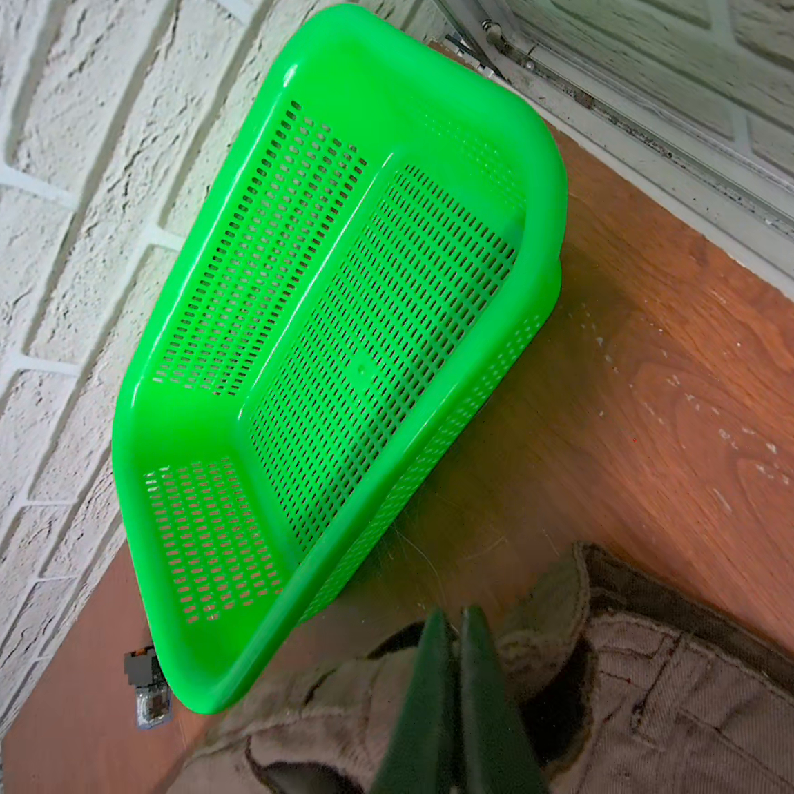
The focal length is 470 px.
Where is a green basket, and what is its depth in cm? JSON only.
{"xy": [355, 303], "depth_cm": 37.4}
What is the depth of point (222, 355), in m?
0.408
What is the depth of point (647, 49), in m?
0.250
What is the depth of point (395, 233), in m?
0.356
